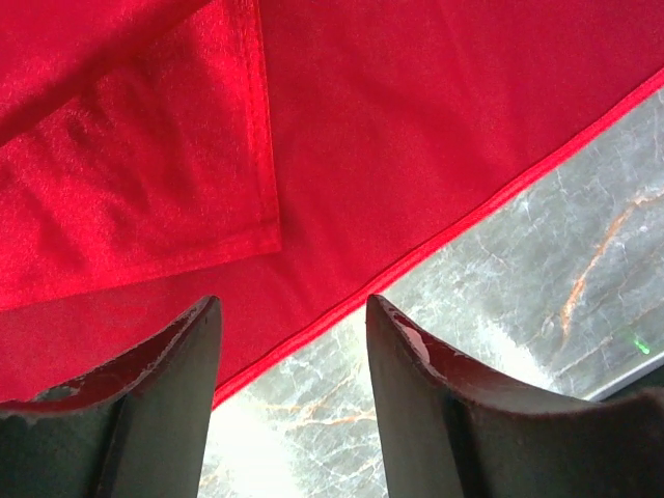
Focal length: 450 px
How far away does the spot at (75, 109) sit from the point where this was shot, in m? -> The depth is 0.136m.
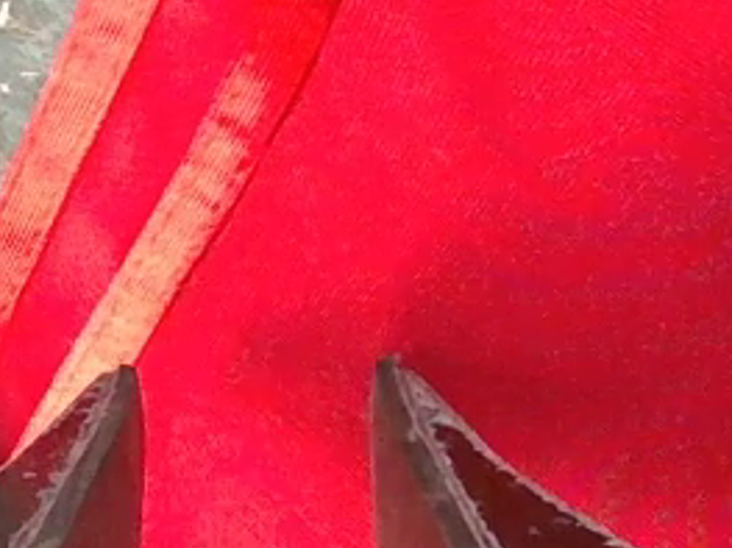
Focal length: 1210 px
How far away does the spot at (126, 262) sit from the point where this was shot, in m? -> The depth is 0.155m.
